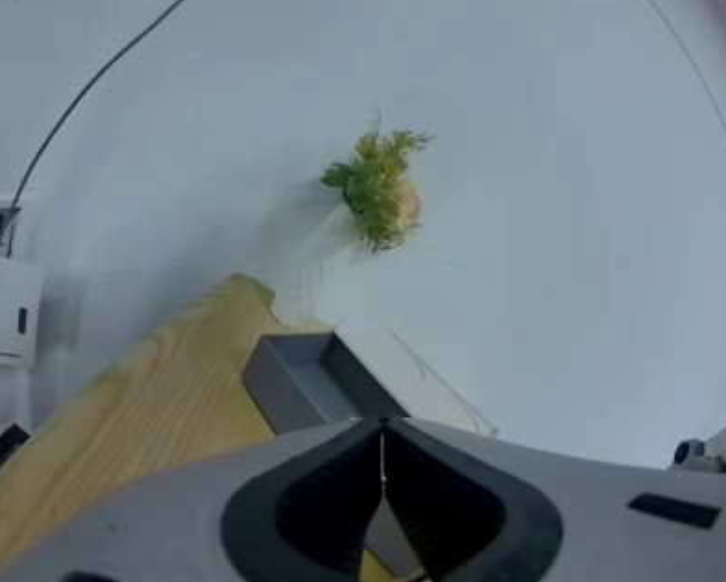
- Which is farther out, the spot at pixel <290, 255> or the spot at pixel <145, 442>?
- the spot at pixel <290, 255>
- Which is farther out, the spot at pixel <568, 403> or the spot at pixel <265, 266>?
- the spot at pixel <568, 403>
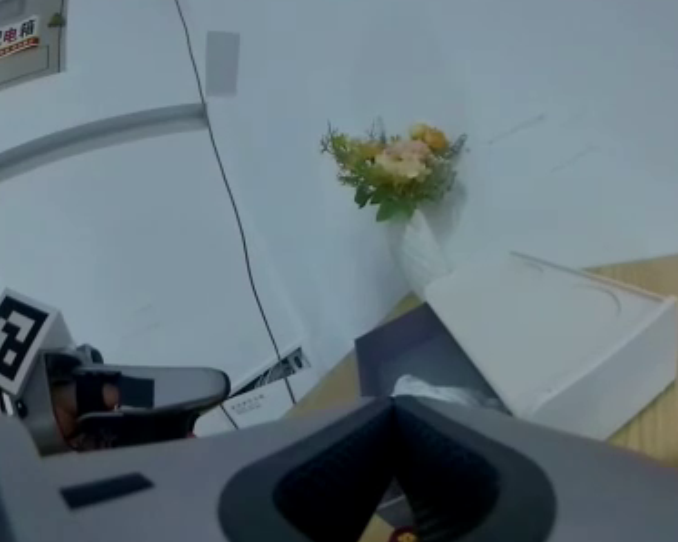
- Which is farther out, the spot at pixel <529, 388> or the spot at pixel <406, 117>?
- the spot at pixel <406, 117>
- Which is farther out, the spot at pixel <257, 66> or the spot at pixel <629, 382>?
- the spot at pixel <257, 66>
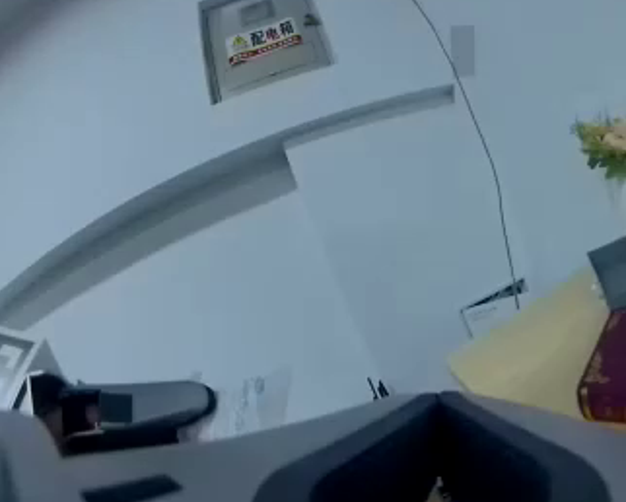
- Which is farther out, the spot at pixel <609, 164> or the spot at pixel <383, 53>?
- the spot at pixel <383, 53>
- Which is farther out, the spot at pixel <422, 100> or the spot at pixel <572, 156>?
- the spot at pixel <422, 100>
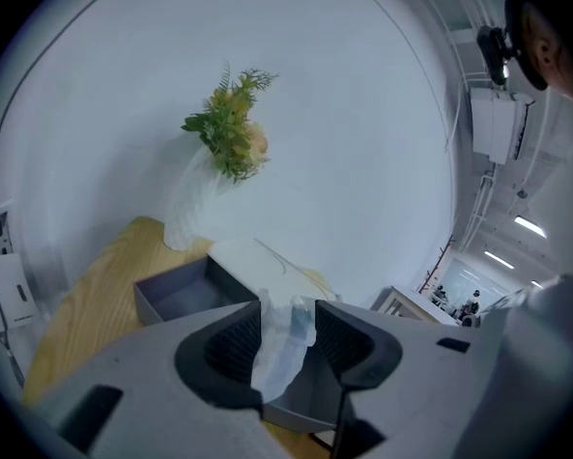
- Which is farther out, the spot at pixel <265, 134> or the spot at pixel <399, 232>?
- the spot at pixel <399, 232>
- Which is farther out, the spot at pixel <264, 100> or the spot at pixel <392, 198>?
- the spot at pixel <392, 198>
